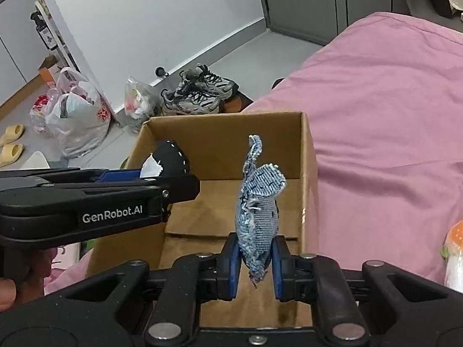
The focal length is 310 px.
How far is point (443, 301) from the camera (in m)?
0.06
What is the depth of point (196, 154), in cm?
32.2
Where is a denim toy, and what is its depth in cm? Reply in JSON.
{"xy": [257, 220], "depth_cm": 12.6}
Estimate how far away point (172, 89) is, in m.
1.24
